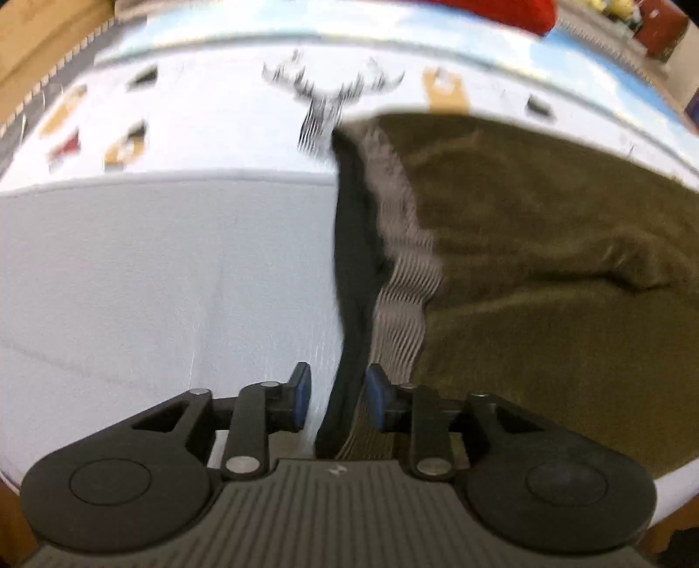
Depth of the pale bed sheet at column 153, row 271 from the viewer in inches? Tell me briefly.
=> From the lens, the pale bed sheet at column 153, row 271 is about 9.4in away.
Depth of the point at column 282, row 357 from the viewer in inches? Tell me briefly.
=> From the lens, the point at column 282, row 357 is about 8.7in away.
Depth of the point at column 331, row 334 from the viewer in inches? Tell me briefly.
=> From the lens, the point at column 331, row 334 is about 9.0in away.
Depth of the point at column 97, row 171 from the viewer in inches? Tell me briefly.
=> From the lens, the point at column 97, row 171 is about 11.0in away.
